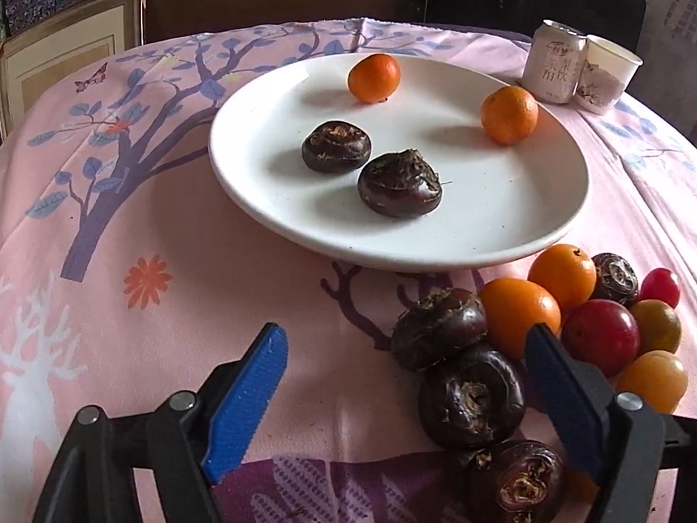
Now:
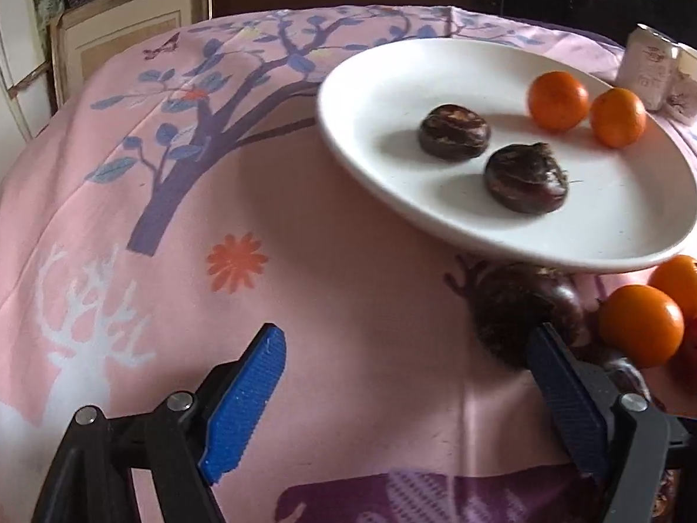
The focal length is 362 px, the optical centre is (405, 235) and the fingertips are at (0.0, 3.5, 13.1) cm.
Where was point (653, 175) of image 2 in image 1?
[542, 168]
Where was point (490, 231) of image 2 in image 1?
[359, 238]
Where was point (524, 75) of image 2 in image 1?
[419, 83]
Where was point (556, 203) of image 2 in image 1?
[427, 205]
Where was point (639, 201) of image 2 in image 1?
[526, 195]
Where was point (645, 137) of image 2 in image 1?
[538, 131]
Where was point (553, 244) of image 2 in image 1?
[423, 245]
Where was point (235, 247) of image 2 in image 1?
[146, 268]
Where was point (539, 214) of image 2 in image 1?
[411, 217]
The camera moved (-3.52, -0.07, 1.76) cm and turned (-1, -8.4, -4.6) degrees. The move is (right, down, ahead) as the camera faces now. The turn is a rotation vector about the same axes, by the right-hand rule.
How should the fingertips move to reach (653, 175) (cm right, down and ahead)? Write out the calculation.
In image 1: (542, 168)
Lens distortion: too large to triangulate
Depth ≈ 21.4 cm
Right of the camera ≈ 17.9 cm
Down from the camera ≈ -4.3 cm
Offset = (right, down, depth) - fingertips = (17.9, -4.3, 21.4) - (0.0, 3.5, 13.1) = (17.9, -7.8, 8.3) cm
Would closing now pinch that exact spot? no
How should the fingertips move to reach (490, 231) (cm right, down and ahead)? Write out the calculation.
In image 1: (359, 238)
Lens distortion: small
With the camera's turn undone = (359, 238) rotated by (1, 8.4, 4.6) degrees = (412, 230)
Parallax in x = 412 - 490 = -78 px
Pixels from centre = 412 - 405 = 7 px
Depth = (focal length × move right - pixels from centre × move ahead) / parallax = (362 × (-3.52) - 7 × 1.76) / (-78) = (-1274.24 - 12.32) / (-78) = -1286.56 / (-78) = 16.5 cm
Right of the camera = (x - centre x) × depth / focal length = (490 - 405) × 16.5 / 362 = 3.9 cm
Down from the camera = (y - centre y) × depth / focal length = (231 - 235) × 16.5 / 362 = -0.2 cm
Offset = (right, down, depth) - fingertips = (3.9, -0.2, 16.5) - (0.0, 3.5, 13.1) = (3.9, -3.7, 3.4) cm
Would closing now pinch that exact spot? no
